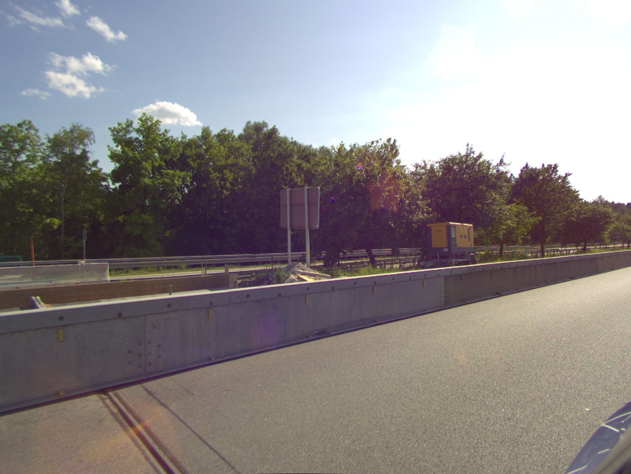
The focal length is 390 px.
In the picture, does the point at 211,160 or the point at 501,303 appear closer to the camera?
the point at 501,303

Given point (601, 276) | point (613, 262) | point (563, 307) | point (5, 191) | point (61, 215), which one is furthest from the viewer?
point (61, 215)

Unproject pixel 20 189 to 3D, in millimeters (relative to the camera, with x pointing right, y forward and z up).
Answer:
(-20358, 26159, 3160)

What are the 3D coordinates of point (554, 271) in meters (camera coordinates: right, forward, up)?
(7.45, 12.54, -1.02)

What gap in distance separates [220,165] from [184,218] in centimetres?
559

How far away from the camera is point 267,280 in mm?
11922

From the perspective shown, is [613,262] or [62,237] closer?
[613,262]

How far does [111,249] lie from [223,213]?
1024cm

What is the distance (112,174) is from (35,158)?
16.6ft

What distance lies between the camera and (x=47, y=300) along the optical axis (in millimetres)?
7907

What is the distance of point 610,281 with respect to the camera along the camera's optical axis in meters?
13.0

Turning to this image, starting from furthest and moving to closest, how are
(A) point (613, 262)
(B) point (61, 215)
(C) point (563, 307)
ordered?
1. (B) point (61, 215)
2. (A) point (613, 262)
3. (C) point (563, 307)

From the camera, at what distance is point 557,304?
27.8 ft

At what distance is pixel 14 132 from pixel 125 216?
8592 millimetres

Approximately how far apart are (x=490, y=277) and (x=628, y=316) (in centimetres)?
261

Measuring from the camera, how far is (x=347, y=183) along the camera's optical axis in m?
15.6

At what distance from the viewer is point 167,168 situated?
3183 centimetres

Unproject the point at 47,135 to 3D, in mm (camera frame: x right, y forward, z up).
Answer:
(-17923, 25353, 6499)

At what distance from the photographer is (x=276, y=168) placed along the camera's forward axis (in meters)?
35.5

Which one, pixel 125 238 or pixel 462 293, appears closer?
pixel 462 293

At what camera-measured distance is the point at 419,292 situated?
7339 mm

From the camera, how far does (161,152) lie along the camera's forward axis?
93.3 feet

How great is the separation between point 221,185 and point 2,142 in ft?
49.0
